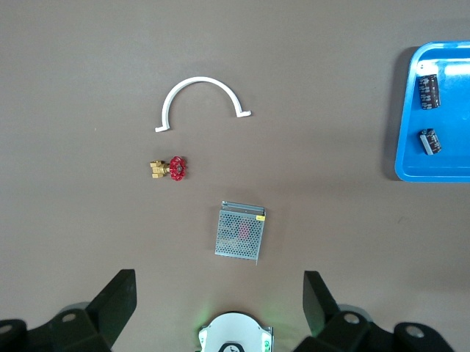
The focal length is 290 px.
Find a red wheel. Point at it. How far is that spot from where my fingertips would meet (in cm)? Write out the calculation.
Where the fingertips would meet: pixel (219, 286), depth ~ 16.4 cm
Red wheel: pixel (177, 164), depth ~ 59.8 cm
Ahead = object depth - fingertip depth = 59.8 - 16.4 = 43.4 cm
Right of the fingertips ~ -11.5 cm
Down from the fingertips ~ -9.3 cm
Distance = sqrt(ahead**2 + right**2 + down**2) = sqrt(43.4**2 + (-11.5)**2 + (-9.3)**2) = 45.9 cm
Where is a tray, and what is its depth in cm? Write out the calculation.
Location: (446, 59)
Edges: (432, 42), (432, 181)
Span in the image = 181 - 42 = 139 px
True span ~ 26.3 cm
Depth = focal length * true span / span in the image = 290 * 26.3 / 139 = 54.9 cm
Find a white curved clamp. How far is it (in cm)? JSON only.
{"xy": [240, 114], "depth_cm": 56.7}
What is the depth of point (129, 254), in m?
0.70
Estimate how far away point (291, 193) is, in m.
0.63
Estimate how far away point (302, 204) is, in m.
0.64
